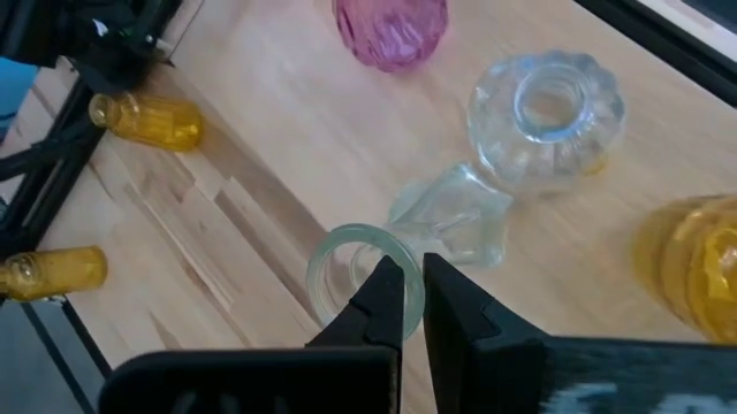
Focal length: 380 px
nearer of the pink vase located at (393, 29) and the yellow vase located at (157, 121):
pink vase
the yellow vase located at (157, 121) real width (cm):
5.4
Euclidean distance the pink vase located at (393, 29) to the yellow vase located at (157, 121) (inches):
13.9
